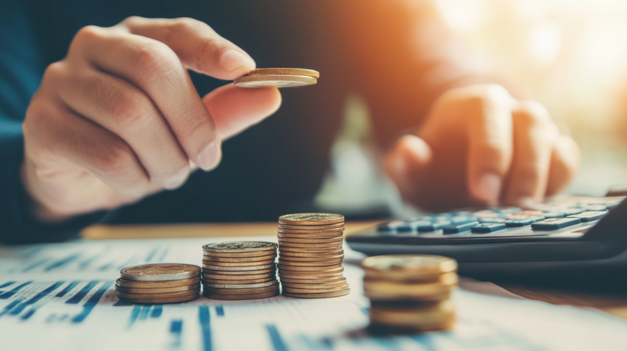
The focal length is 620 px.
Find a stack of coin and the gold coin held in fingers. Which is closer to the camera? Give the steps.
Stack of coin: pixel (409, 292), depth ~ 14.9 cm
Gold coin held in fingers: pixel (274, 81), depth ~ 20.3 cm
Depths: 14.9 < 20.3
Answer: stack of coin
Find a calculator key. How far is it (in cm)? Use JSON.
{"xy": [555, 223], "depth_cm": 19.7}
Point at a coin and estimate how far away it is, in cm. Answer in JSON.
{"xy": [409, 265], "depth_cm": 15.4}
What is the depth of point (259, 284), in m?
0.187
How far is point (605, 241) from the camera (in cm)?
17.5
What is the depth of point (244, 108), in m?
0.243
